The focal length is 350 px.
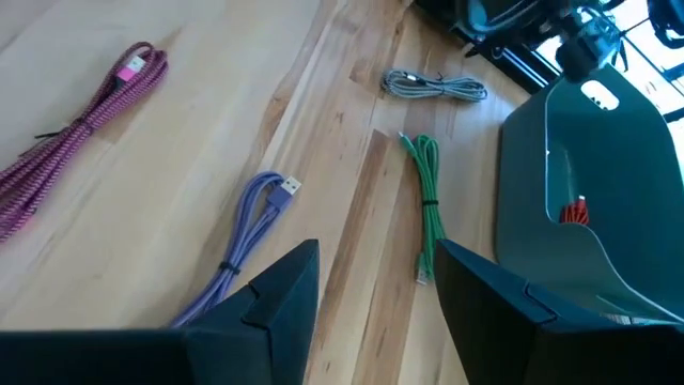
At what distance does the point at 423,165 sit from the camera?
0.360 metres

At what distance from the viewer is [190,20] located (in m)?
0.292

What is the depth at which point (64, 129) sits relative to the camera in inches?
8.63

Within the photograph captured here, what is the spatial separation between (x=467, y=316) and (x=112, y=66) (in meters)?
0.283

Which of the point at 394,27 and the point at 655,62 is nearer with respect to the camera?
the point at 394,27

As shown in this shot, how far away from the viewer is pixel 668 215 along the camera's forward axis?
401 mm

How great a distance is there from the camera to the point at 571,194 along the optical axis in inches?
19.43

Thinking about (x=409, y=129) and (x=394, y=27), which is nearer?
(x=409, y=129)

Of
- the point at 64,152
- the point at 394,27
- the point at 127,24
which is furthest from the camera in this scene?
the point at 394,27

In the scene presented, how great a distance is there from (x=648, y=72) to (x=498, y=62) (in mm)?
3837

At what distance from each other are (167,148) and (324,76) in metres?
0.166

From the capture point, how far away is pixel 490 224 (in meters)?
0.400

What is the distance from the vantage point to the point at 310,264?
8.6cm

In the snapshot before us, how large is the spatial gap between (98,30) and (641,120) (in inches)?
23.49

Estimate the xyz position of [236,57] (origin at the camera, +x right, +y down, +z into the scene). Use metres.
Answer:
(-0.098, -0.120, 0.304)

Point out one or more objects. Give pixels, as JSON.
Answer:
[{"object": "purple cable", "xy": [246, 231]}]

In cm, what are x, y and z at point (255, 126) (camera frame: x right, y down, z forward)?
(-7.8, -5.7, 29.3)

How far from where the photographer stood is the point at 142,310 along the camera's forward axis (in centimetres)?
21.8
